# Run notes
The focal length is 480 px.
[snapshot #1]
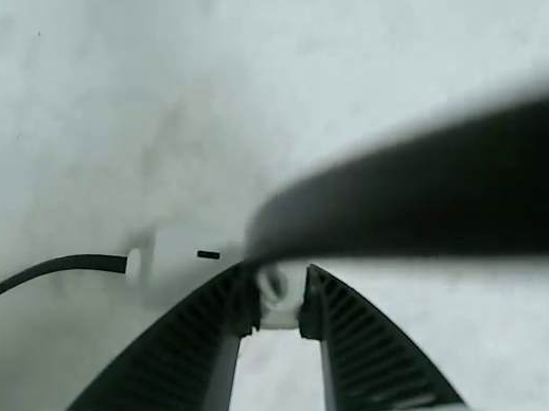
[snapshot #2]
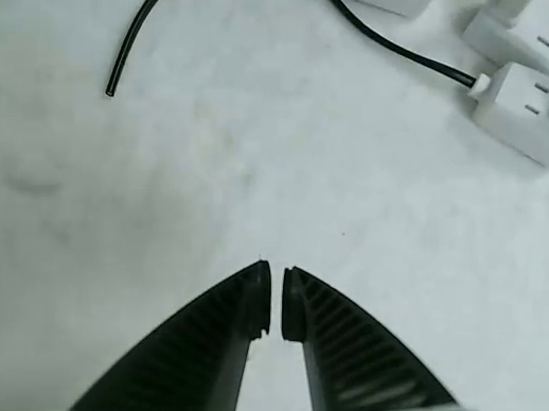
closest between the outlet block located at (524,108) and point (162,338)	point (162,338)
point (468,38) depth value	9.1 inches
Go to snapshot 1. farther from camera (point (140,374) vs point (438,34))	point (438,34)
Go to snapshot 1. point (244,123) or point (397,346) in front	point (397,346)
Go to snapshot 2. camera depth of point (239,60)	8.7 inches
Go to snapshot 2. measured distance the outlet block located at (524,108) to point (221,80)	5.3 inches
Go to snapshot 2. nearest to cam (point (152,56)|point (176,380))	point (176,380)
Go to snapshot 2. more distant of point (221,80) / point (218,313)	point (221,80)
